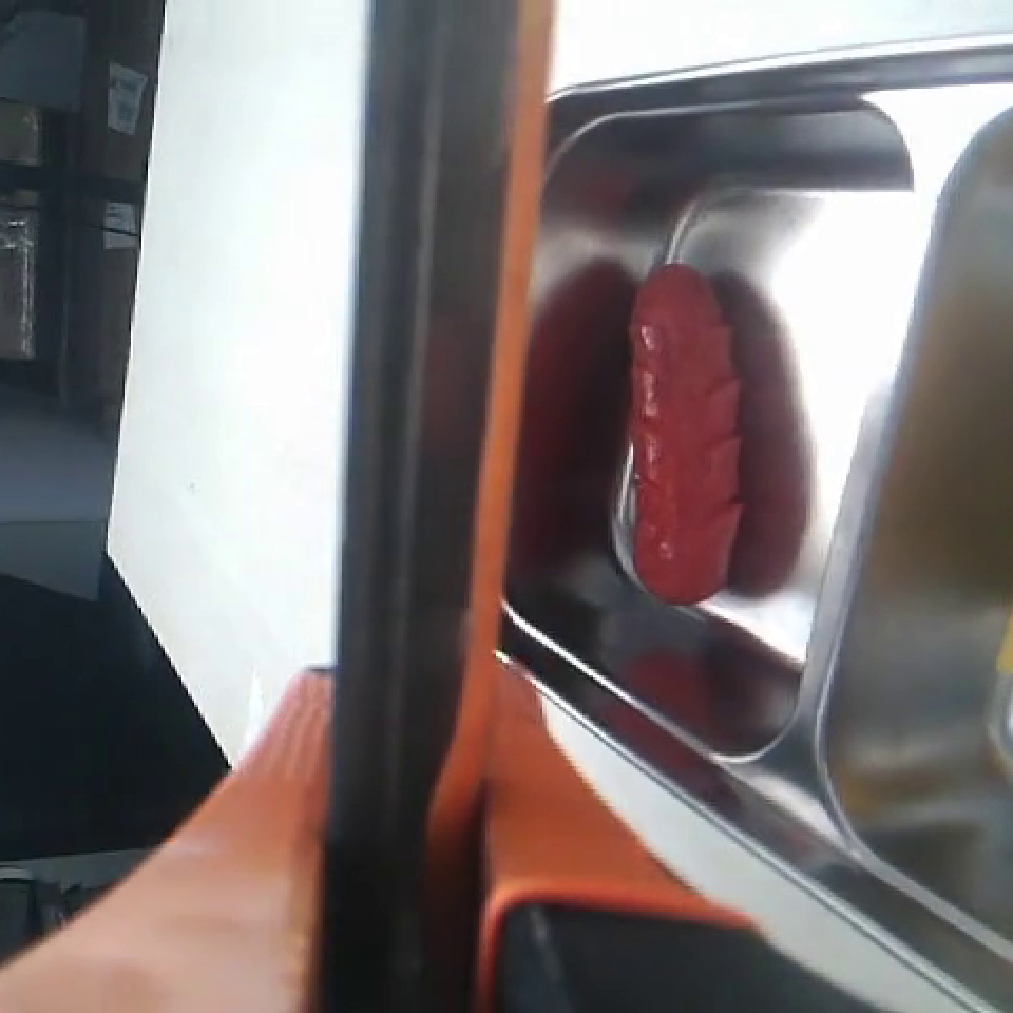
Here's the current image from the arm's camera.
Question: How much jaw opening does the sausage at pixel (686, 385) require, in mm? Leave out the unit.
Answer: 28

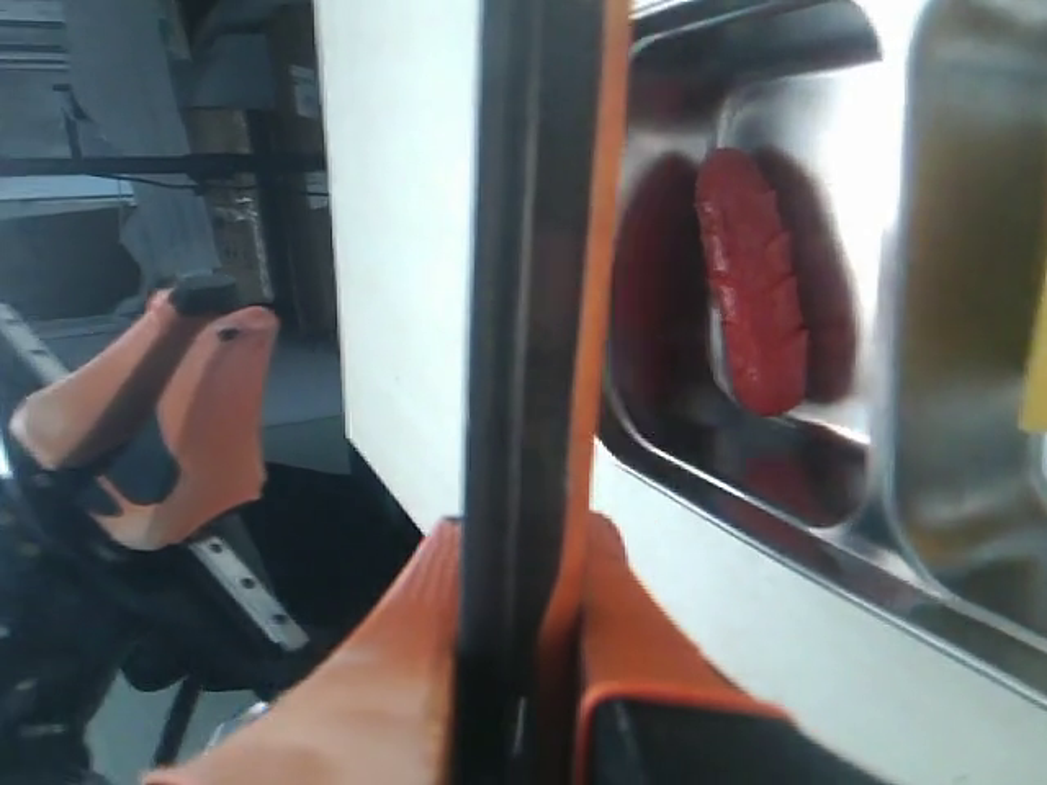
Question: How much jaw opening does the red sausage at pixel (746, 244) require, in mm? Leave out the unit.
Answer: 27

